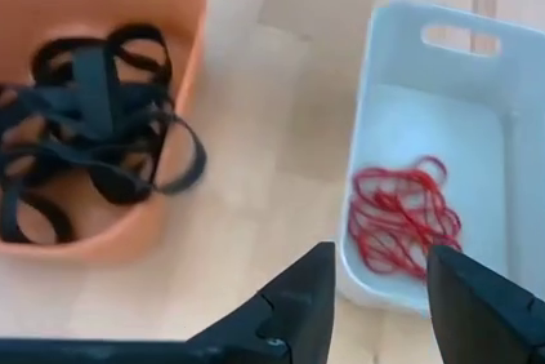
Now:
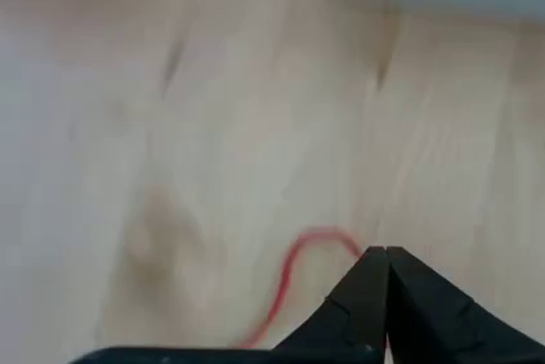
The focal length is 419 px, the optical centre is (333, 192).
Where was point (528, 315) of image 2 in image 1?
out of view
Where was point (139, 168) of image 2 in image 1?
out of view
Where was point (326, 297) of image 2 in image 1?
on the gripper
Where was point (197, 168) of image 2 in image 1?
out of view
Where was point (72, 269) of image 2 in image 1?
out of view
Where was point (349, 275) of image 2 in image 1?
on the gripper
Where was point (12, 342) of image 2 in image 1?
out of view
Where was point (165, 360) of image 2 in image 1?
on the gripper
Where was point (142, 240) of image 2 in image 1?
out of view
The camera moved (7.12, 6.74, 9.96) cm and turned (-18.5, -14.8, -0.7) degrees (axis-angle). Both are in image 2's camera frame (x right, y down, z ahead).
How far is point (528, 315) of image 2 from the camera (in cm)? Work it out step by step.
In image 1: out of view, so can't triangulate
Depth by eye ~ 15.5 cm
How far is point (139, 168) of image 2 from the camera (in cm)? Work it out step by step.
In image 1: out of view, so can't triangulate
Depth by eye ~ 17.2 cm
